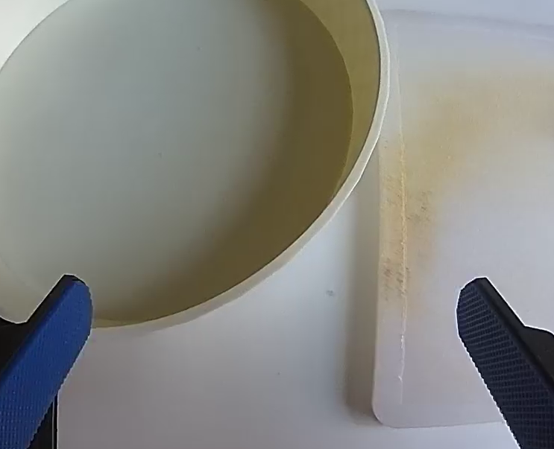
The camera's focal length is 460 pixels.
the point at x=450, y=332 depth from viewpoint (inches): 9
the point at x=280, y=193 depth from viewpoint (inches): 10
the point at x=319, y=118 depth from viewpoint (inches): 10
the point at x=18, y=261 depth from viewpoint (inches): 10
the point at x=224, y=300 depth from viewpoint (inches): 7
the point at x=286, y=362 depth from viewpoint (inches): 10
